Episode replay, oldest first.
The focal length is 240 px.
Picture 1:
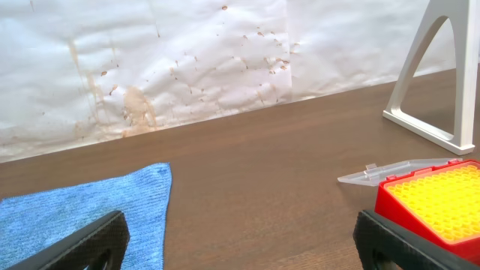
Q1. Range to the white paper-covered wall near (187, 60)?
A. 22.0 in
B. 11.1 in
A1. A

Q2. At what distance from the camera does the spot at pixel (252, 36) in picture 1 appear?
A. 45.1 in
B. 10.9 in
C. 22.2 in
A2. C

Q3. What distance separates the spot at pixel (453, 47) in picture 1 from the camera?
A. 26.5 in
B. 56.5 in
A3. A

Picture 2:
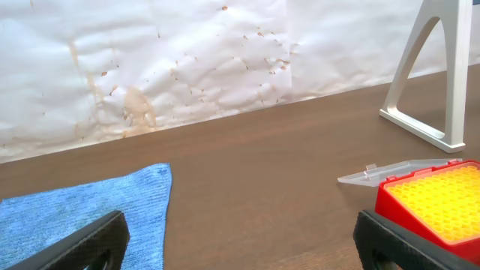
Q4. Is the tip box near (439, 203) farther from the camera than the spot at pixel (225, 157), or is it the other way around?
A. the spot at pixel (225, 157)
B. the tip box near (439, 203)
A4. A

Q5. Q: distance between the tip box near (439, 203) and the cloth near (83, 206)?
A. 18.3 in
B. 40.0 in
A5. A

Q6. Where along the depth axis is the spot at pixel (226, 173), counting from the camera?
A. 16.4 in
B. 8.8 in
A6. A

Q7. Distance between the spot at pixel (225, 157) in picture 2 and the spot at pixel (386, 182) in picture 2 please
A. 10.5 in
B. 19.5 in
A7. A

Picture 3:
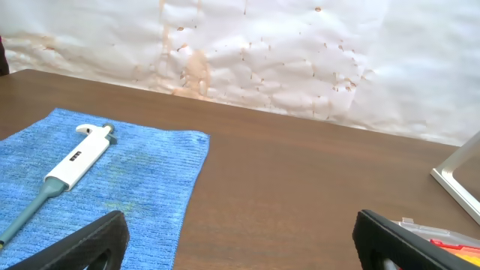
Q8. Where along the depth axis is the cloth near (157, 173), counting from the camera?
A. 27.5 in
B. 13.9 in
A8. B

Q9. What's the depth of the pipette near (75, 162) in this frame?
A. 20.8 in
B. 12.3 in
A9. B

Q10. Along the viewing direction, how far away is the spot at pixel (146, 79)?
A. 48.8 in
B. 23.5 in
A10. B

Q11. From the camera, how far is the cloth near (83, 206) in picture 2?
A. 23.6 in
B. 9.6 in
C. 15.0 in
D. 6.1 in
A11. C

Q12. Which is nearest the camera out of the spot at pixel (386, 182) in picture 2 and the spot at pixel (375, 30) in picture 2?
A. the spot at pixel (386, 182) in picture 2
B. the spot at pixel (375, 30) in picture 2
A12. A

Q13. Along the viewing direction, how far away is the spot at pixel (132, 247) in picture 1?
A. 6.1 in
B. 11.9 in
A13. B

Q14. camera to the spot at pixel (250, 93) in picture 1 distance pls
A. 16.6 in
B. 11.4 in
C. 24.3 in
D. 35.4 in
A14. C

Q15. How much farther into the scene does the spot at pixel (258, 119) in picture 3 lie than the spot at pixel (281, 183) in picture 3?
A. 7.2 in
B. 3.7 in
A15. A

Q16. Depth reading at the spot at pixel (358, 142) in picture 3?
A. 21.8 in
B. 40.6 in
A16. A

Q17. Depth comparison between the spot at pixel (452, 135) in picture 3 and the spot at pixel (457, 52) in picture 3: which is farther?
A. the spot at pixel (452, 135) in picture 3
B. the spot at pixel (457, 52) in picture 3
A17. A

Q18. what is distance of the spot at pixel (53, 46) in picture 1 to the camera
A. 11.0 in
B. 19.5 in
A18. B

